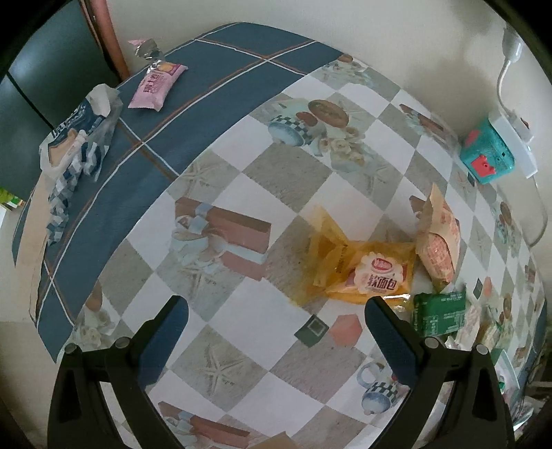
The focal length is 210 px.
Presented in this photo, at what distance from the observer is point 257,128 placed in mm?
213

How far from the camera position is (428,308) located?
0.506ft

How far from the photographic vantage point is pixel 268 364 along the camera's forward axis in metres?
0.160

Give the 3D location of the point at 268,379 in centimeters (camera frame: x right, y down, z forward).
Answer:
(-0.6, 12.5, 15.6)

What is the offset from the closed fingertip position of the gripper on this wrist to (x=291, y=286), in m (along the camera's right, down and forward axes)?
(0.014, 0.007, 0.047)

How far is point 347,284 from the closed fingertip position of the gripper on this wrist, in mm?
52

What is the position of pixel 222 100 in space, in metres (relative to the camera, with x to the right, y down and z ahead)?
(-0.066, -0.174, 0.223)

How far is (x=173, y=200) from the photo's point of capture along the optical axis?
0.188 metres

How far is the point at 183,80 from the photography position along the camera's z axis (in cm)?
23.4

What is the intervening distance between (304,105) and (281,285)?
21.4cm

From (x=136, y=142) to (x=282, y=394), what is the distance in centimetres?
31.9

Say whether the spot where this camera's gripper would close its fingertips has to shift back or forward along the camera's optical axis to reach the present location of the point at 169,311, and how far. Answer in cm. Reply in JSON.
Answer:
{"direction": "back", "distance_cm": 4.6}

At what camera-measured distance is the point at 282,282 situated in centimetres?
17.8

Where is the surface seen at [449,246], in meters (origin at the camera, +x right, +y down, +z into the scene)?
(0.148, 0.008, 0.136)

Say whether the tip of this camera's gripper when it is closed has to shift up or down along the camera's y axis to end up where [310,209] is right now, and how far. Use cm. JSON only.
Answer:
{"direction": "up", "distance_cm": 6.1}

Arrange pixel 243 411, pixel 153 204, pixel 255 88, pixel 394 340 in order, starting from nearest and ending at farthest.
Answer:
1. pixel 394 340
2. pixel 243 411
3. pixel 153 204
4. pixel 255 88

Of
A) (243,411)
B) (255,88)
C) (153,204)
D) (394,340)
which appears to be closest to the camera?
(394,340)

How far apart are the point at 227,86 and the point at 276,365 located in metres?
0.331

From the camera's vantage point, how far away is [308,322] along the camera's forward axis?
6.72 inches

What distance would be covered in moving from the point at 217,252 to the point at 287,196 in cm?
8.2

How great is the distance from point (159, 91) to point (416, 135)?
364mm

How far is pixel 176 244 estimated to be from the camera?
179 mm

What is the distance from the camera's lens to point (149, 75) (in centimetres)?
18.6

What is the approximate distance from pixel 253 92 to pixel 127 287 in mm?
270

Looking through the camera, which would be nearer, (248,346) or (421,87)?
(248,346)

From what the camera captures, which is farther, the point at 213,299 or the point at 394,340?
the point at 213,299
